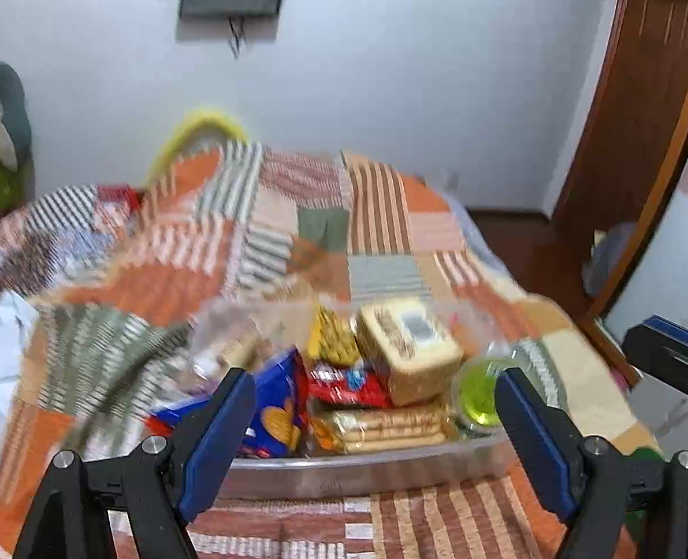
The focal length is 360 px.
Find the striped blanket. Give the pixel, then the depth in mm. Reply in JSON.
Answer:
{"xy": [434, 540], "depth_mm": 203}

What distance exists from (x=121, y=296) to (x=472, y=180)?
1.956 meters

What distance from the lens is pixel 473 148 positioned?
177.2 cm

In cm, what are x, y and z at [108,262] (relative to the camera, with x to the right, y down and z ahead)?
(-37.6, -2.7, 47.6)

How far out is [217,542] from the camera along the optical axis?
7.50 inches

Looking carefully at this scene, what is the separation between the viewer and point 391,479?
0.222m

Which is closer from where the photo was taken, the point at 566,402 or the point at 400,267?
the point at 566,402

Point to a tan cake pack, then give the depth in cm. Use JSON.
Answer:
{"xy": [410, 349], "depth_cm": 23.6}

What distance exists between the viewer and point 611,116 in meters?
1.499

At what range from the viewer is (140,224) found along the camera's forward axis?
665mm

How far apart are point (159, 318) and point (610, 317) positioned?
1.546 meters

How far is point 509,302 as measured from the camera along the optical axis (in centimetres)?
47.5

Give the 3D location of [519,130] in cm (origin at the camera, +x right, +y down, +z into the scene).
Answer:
(100.2, -87.5, 175.5)

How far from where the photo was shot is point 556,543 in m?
0.186

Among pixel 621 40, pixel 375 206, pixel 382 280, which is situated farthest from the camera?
pixel 621 40

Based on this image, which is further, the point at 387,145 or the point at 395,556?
the point at 387,145

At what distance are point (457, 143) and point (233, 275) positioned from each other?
63.30 inches

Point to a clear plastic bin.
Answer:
(365, 473)

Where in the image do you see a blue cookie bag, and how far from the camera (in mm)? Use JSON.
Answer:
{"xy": [277, 413], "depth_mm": 203}

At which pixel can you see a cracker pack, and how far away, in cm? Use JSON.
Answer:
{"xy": [393, 424], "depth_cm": 21.5}

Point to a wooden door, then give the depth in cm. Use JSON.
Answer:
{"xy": [648, 134], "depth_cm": 127.8}

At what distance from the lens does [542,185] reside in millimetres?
2080

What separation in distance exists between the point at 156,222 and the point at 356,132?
3.979ft
